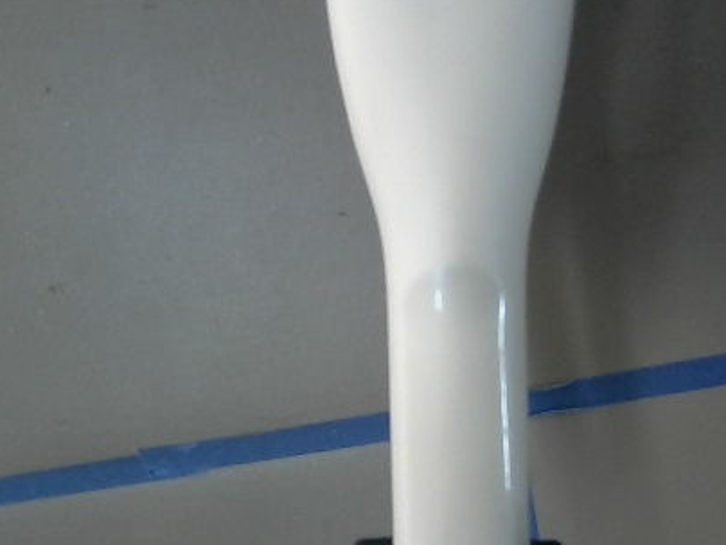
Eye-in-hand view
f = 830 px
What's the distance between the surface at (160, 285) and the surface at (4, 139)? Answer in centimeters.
Around 5.0 centimeters.
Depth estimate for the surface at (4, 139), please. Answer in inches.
About 7.9 inches from the camera.
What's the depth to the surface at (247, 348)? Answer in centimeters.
22.1 centimeters.
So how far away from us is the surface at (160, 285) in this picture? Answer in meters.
It's about 0.214 meters away.
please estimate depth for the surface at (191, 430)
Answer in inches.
That's 9.2 inches.
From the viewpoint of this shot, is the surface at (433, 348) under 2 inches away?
No.
